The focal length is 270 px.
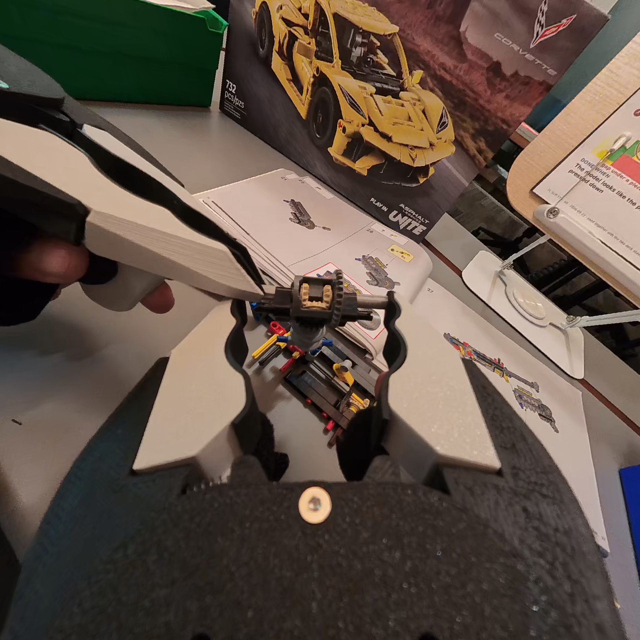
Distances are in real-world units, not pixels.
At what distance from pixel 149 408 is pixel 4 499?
13.4 cm

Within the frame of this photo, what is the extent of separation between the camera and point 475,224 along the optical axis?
99.19 inches

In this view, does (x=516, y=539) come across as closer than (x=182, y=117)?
Yes

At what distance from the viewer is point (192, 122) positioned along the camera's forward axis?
0.379m

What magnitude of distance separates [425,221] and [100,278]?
397 millimetres

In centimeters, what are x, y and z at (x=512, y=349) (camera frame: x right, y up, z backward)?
(25.9, -4.0, -36.0)

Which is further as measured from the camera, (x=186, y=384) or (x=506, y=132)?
(x=506, y=132)

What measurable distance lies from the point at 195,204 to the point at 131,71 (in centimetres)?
35.4

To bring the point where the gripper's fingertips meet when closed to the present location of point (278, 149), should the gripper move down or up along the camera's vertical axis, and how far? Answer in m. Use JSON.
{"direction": "up", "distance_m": 0.254}

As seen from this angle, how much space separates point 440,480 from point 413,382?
26 millimetres

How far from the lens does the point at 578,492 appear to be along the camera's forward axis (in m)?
0.264

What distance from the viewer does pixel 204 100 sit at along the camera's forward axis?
405mm

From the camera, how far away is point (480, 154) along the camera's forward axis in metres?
0.325

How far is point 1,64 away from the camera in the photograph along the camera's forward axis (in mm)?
102

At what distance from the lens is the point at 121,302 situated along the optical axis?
119 mm

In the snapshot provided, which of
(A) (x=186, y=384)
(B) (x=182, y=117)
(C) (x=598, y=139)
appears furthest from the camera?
(B) (x=182, y=117)

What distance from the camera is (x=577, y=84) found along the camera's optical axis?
8.397 feet

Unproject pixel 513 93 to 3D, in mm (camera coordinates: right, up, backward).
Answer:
(205, 240, -284)

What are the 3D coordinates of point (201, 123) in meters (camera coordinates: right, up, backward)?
(-0.171, 0.283, -0.387)

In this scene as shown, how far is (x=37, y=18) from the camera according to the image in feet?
0.803

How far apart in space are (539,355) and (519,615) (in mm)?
451

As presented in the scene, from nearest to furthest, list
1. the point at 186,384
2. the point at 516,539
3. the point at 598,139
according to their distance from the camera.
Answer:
the point at 516,539, the point at 186,384, the point at 598,139

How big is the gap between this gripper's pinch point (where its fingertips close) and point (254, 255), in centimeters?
14.8

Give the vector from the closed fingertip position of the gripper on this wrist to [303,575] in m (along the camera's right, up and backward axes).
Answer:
(-0.002, -0.055, 0.111)

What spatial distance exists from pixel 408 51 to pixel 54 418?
1.493 ft

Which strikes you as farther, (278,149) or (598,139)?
(278,149)

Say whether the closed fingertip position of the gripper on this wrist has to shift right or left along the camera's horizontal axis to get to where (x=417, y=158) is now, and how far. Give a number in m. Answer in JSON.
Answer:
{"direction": "right", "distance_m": 0.129}
